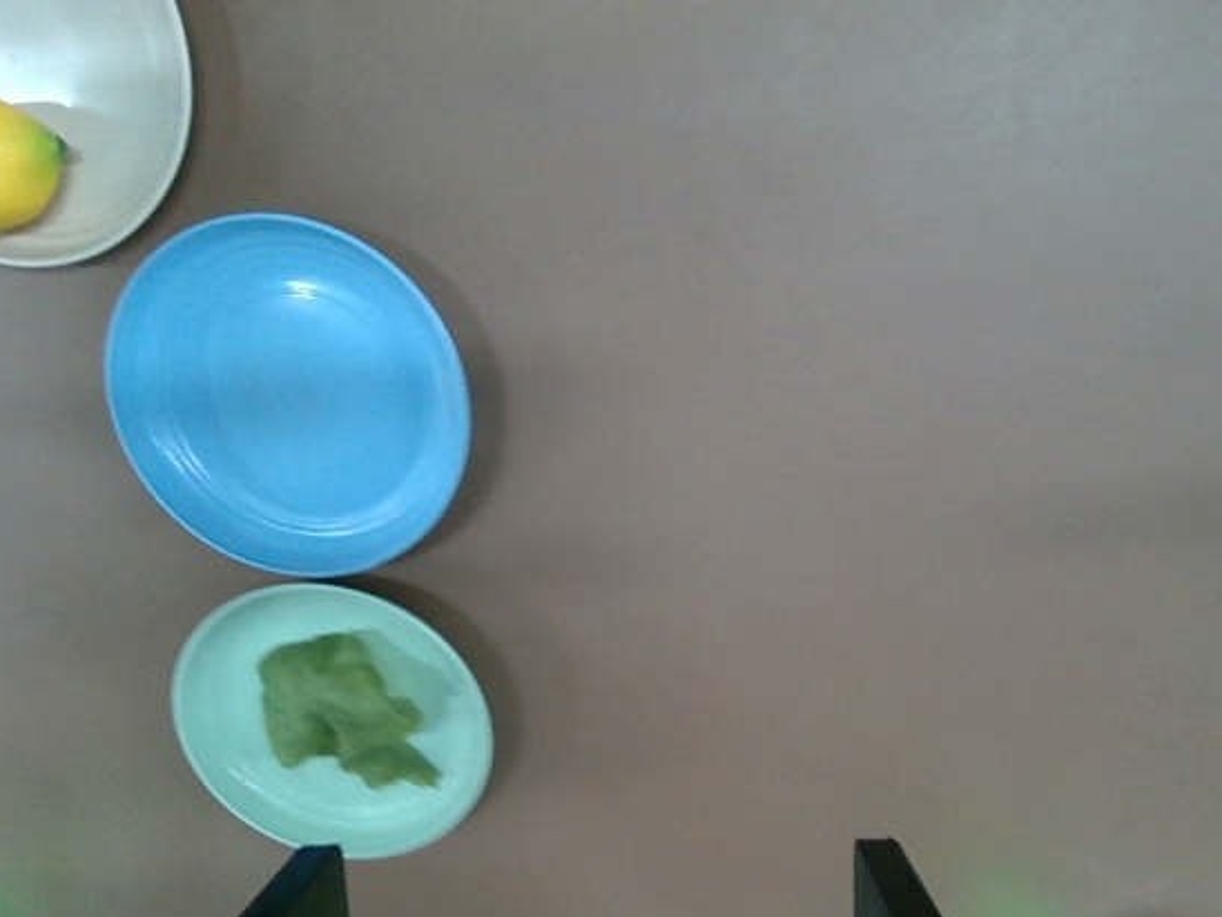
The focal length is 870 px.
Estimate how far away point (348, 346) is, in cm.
46.9
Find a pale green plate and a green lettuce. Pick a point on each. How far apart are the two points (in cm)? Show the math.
Pale green plate: pixel (306, 804), depth ≈ 56.8 cm
Green lettuce: pixel (331, 703), depth ≈ 51.7 cm
Difference in the image plane ≈ 8.4 cm
Depth difference = 56.8 - 51.7 = 5.1 cm
Straight-line distance = sqrt(difference in the image plane^2 + depth difference^2) = sqrt(8.4^2 + 5.1^2) = 9.8 cm
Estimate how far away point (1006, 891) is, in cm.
58.9
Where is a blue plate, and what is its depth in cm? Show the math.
Pixel: (286, 384)
Edge pixels: (150, 257), (428, 535)
Span in pixels = sqrt((428 - 150)^2 + (535 - 257)^2) = 393 px
Real span ≈ 20.0 cm
Distance = focal length * real span / span in pixels = 870 * 20.0 / 393 = 44.3 cm
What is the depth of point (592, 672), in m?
0.542
